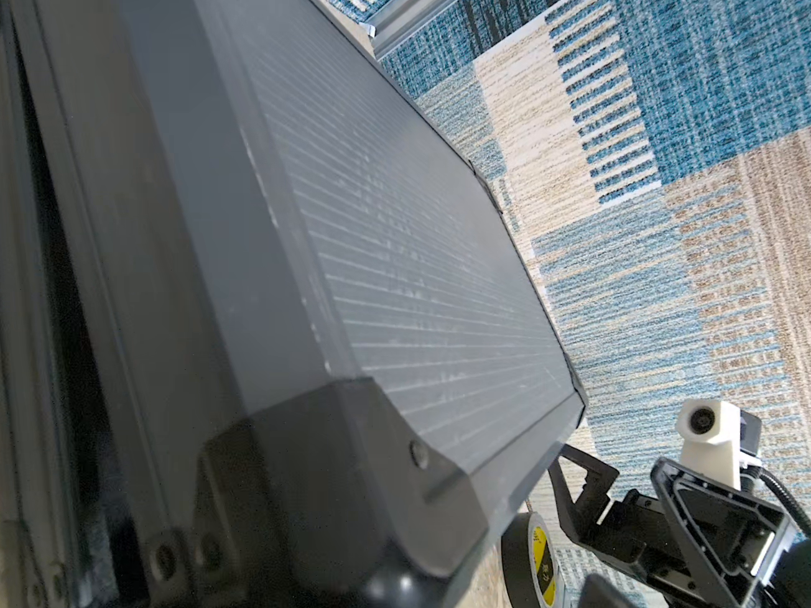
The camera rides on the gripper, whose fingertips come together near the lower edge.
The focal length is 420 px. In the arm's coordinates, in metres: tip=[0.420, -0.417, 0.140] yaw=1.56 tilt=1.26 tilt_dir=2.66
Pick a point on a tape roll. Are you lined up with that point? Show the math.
Tape roll: pixel (530, 570)
Where the gripper would land if lowered vertically: (126, 605)
Error right in the picture ≈ 0.390 m
Error up in the picture ≈ 0.040 m
Picture right, in the arm's axes = (cos(yaw), sin(yaw)) = (cos(1.56), sin(1.56)) = (0.011, 1.000)
Picture up, in the arm's axes = (-sin(yaw), cos(yaw)) = (-1.000, 0.011)
Move = error right · picture right + error up · picture up = 0.390 · (0.011, 1.000) + 0.040 · (-1.000, 0.011) = (-0.036, 0.390) m
Target = tip + move = (0.420, -0.417) + (-0.036, 0.390) = (0.384, -0.027) m
Length of the move = √((-0.036)² + 0.390²) = 0.392 m
Lined up (within 0.02 m)? 0.392 ≥ 0.02, so no
